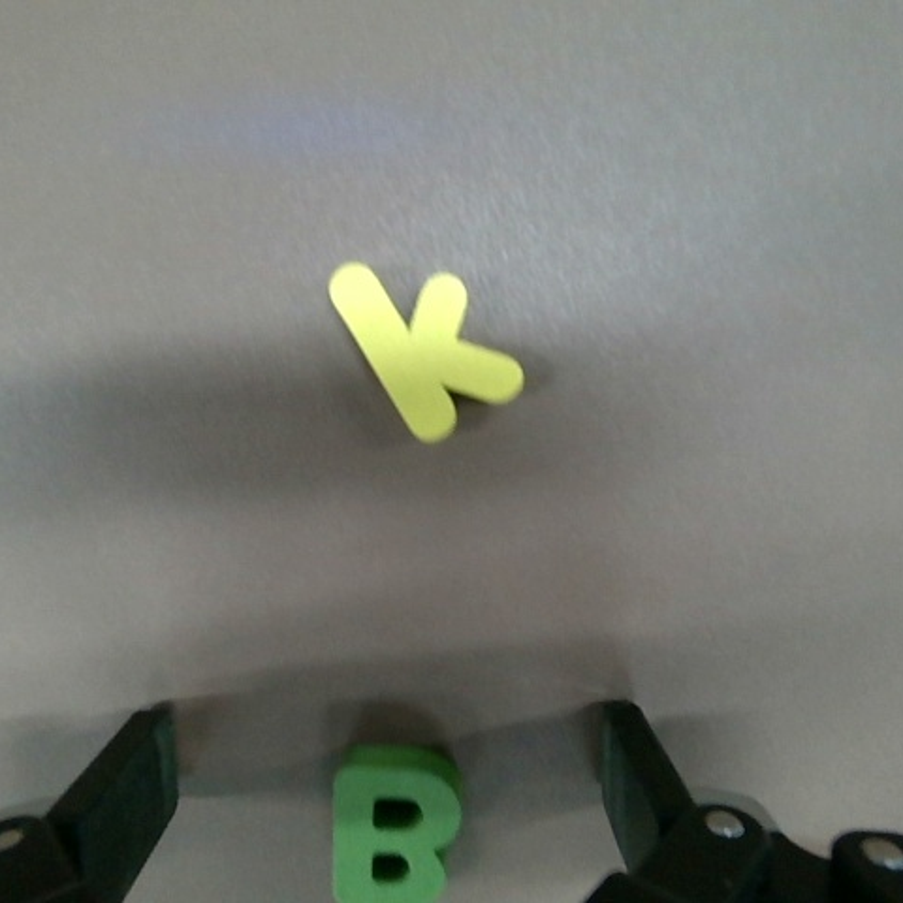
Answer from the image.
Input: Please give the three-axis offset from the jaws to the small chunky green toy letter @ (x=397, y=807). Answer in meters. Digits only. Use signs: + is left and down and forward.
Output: [-0.003, +0.008, -0.022]
